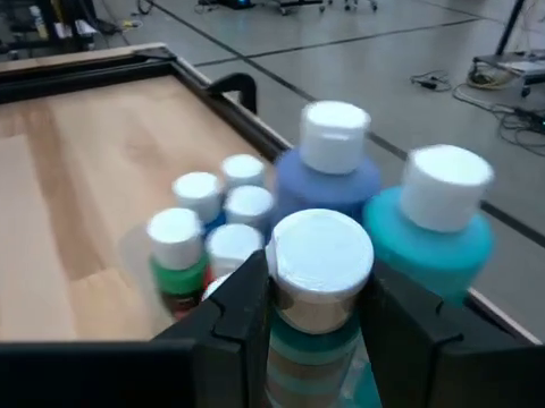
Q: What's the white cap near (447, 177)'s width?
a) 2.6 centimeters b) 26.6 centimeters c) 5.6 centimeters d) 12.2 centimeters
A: a) 2.6 centimeters
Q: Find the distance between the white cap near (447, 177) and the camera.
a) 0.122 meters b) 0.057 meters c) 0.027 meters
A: a) 0.122 meters
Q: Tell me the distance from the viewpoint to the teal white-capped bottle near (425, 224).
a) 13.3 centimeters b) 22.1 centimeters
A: a) 13.3 centimeters
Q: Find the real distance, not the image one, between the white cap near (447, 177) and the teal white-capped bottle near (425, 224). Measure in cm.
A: 2.0 centimeters
